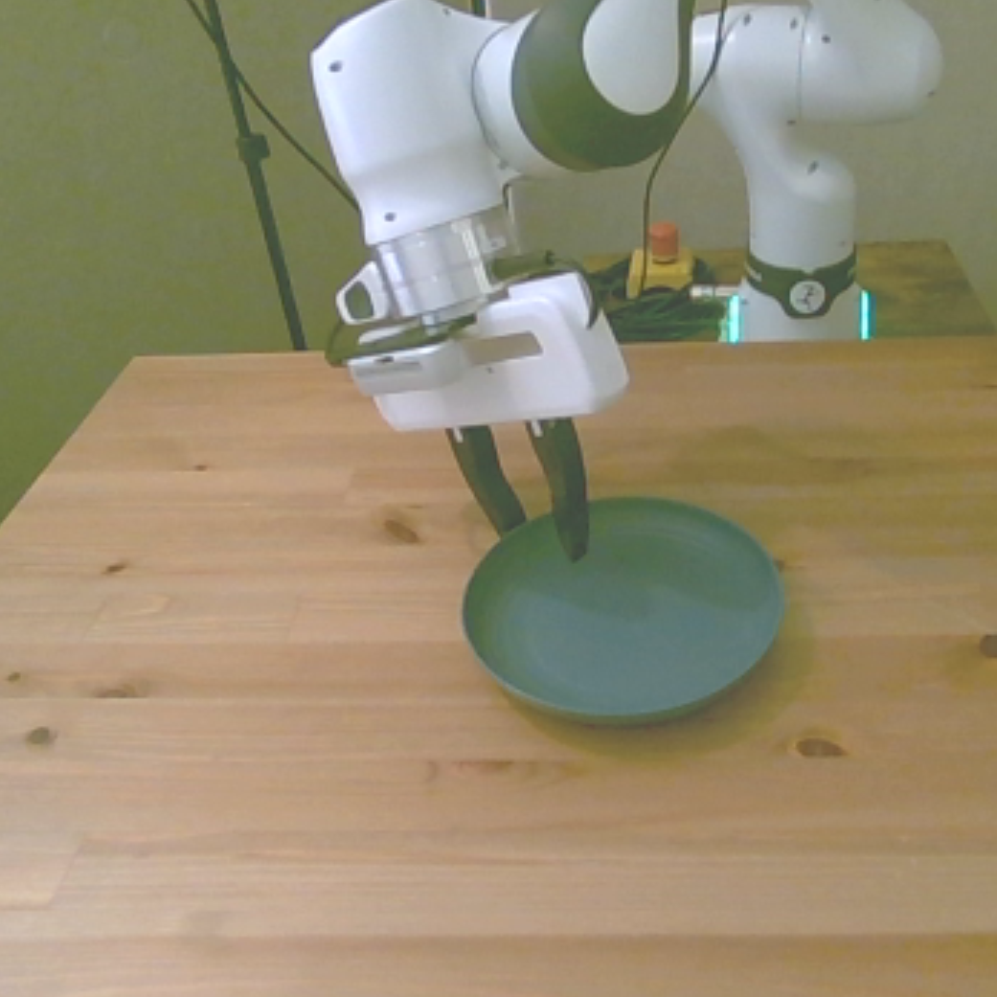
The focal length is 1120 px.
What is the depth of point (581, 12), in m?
0.587
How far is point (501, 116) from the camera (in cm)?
64.0
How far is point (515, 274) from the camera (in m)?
0.648
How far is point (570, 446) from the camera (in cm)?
69.2
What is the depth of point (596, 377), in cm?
63.5
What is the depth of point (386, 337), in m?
0.714
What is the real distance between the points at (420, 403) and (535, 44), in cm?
24.8
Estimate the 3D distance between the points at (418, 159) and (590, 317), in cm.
13.1
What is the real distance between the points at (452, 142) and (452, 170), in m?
0.016
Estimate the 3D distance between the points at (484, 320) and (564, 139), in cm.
11.9
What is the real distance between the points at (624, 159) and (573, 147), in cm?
3.1
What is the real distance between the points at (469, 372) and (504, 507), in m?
0.109
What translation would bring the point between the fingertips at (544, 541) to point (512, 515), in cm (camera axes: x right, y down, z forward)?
-2.3, -1.6, 1.8
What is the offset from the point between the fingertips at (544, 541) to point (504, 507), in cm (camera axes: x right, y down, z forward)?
-2.8, -2.2, 1.2
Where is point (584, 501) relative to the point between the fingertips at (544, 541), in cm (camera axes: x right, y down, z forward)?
2.8, -2.8, -2.9
